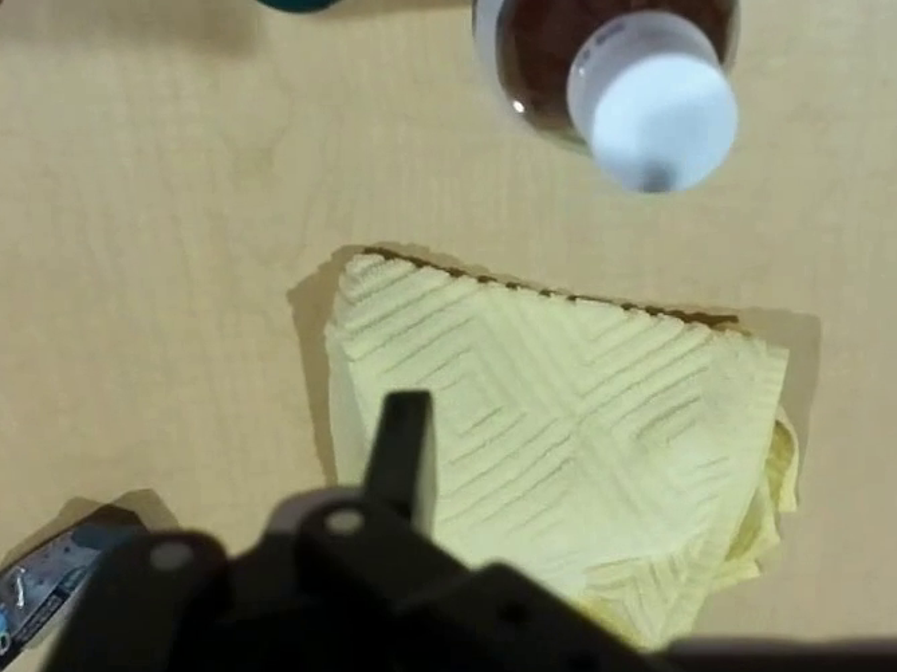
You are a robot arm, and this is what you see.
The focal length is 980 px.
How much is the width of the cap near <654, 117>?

29mm.

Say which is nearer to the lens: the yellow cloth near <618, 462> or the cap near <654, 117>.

The cap.

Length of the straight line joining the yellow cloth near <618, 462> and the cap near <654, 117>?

288mm.

